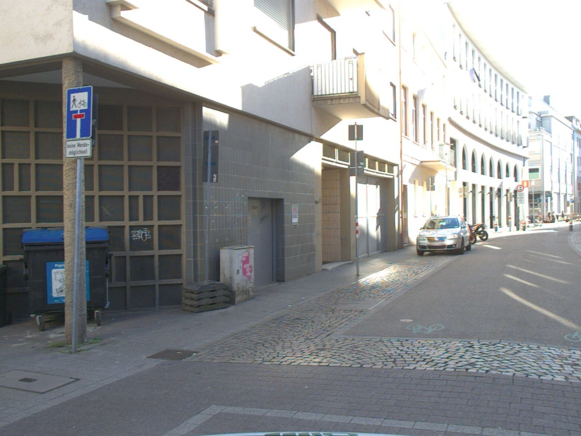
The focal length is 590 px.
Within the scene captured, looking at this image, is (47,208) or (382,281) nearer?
(47,208)

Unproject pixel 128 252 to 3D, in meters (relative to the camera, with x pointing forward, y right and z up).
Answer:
(10.18, -2.82, -0.57)

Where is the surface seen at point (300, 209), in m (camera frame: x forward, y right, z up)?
(14.99, 0.25, 0.20)

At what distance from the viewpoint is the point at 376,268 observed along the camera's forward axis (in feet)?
57.7

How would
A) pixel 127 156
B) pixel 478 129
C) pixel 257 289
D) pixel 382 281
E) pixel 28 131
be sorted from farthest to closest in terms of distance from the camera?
pixel 478 129
pixel 382 281
pixel 257 289
pixel 127 156
pixel 28 131

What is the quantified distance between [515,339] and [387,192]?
1869 centimetres

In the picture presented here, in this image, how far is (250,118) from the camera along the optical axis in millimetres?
12425

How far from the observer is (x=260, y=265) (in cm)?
1344

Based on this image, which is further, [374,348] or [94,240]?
[94,240]

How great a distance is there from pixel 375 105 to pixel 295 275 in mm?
5046

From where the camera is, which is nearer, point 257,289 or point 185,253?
point 185,253

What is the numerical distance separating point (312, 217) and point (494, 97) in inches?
1954

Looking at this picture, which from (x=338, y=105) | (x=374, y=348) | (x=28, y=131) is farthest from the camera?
(x=338, y=105)

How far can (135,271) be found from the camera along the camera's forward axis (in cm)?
1029

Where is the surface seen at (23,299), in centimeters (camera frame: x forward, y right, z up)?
(946, -434, -126)

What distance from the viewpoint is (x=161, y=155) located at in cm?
1044

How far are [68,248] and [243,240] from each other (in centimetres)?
406

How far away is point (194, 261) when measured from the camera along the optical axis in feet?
34.8

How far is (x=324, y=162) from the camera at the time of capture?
17090 mm

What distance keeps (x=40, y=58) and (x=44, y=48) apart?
16 cm

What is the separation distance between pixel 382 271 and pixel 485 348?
9894mm

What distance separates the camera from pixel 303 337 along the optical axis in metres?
7.79

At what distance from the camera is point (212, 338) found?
820 centimetres
